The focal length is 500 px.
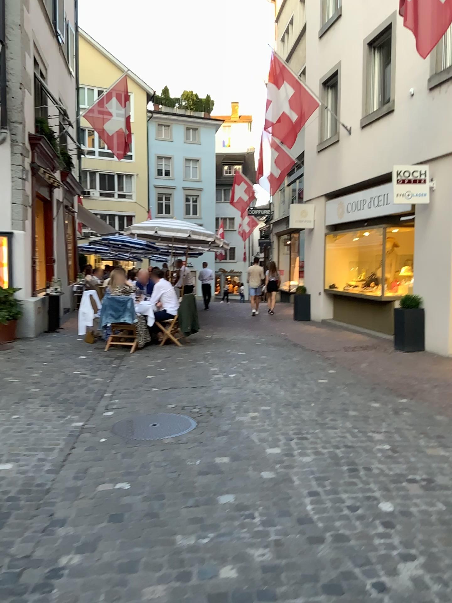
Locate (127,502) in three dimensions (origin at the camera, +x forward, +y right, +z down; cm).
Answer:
(290, -57, 120)

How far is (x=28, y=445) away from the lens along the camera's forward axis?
12.3 ft

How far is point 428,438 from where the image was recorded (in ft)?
13.3

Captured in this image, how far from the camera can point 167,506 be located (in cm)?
284

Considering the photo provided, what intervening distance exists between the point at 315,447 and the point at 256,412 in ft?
3.03

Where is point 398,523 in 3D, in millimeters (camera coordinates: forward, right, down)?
(2664, 923, 1217)

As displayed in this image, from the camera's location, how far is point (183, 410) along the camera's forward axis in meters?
4.66

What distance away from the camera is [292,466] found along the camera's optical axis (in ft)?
11.1

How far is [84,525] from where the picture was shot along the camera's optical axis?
2.65m

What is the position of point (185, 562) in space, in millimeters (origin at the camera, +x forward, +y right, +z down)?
(2309, -181, 1240)

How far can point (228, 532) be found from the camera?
2562 mm

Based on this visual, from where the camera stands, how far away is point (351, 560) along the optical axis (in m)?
2.32

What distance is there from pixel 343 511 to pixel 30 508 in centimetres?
176

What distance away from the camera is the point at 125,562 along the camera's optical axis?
7.59ft

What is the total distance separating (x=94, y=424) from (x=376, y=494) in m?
2.38
